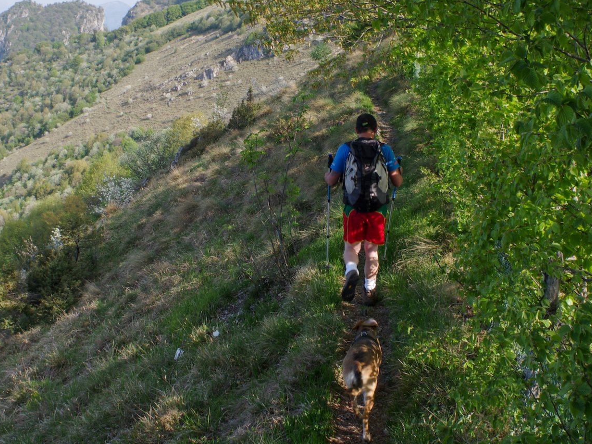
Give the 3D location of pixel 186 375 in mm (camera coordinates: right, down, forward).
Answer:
(-1303, 1784, 5833)

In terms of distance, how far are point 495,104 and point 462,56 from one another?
670 mm

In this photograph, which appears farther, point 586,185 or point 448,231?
point 448,231

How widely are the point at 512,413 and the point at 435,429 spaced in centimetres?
94

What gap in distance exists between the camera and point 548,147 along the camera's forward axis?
232 centimetres

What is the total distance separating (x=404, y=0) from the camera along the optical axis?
2.56 m

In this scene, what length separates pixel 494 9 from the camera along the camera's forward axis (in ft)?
8.59

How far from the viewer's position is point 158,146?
97.3ft

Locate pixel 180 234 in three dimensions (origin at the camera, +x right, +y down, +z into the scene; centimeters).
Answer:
(-334, 33, 1394)

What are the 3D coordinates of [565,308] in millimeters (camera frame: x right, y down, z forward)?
(1432, 453, 2700)

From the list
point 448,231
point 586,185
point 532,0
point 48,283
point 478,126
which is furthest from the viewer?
point 48,283

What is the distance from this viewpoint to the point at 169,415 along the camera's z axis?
5078 millimetres

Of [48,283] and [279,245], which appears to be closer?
[279,245]

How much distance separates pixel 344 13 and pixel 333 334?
497 cm

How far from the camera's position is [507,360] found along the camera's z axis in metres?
3.07

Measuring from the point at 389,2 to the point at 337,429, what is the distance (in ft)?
14.5

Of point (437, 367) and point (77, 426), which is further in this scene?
point (77, 426)

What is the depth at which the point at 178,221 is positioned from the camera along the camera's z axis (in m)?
14.9

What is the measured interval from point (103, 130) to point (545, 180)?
7293 centimetres

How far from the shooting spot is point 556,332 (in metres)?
2.29

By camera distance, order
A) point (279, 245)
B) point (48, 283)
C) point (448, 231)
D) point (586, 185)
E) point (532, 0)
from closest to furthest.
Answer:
1. point (532, 0)
2. point (586, 185)
3. point (448, 231)
4. point (279, 245)
5. point (48, 283)

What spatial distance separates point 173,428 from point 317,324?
1773 mm

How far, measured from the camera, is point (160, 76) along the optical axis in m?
76.7
